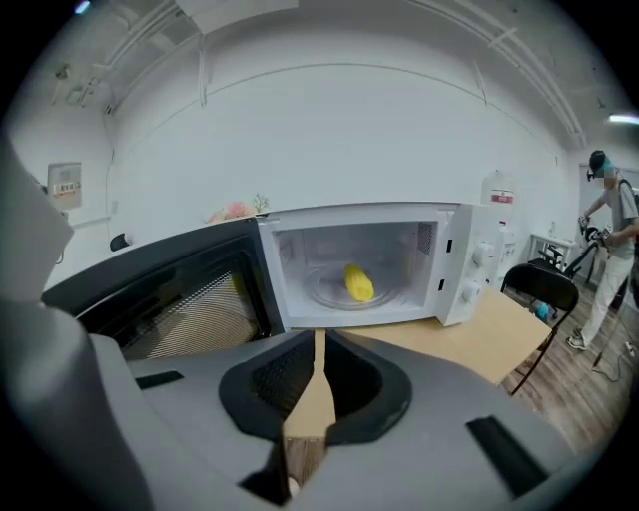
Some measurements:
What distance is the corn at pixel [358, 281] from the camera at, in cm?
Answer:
29.4cm
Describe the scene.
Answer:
A white microwave stands open on a light wooden table, with a yellow item on the plate inside. A gripper holding a wooden-handled brush is in front of it. A folding chair and a standing person wearing a cap are to the right, in a white-walled room.
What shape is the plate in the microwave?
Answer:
Round and flat
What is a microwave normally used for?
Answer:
It is used for heating or cooking food.
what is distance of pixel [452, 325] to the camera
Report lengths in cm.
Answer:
25.0cm
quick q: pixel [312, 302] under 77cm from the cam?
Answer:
yes
